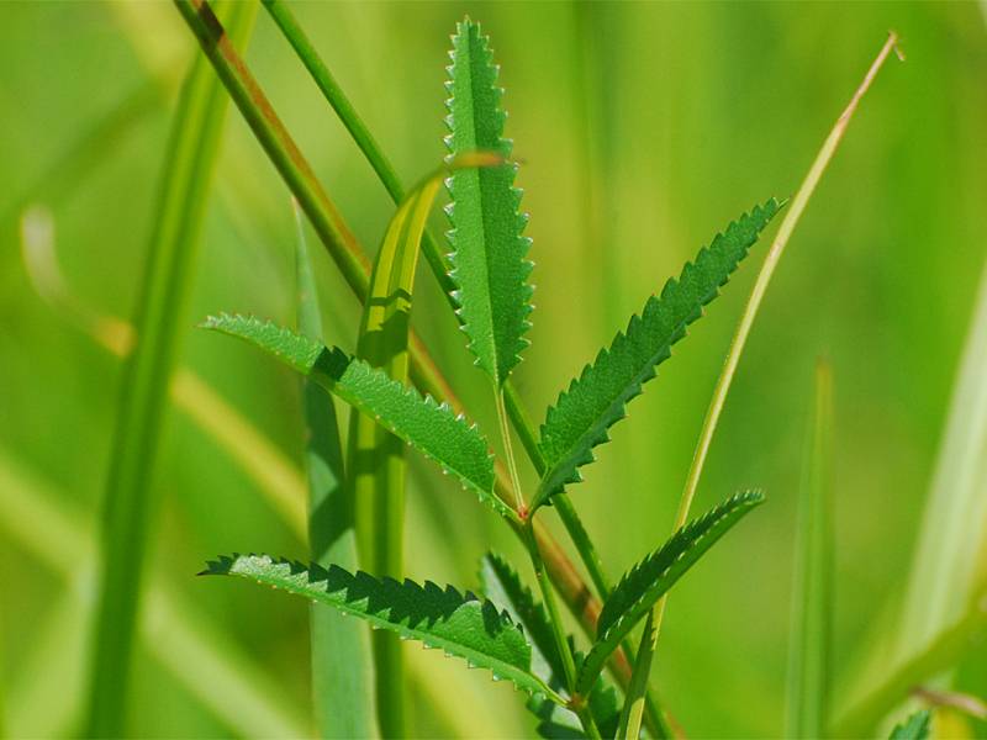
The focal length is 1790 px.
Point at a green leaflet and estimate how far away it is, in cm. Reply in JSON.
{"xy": [485, 215], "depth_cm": 21.6}
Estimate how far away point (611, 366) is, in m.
0.213
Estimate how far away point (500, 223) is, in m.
0.215
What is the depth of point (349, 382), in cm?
20.4
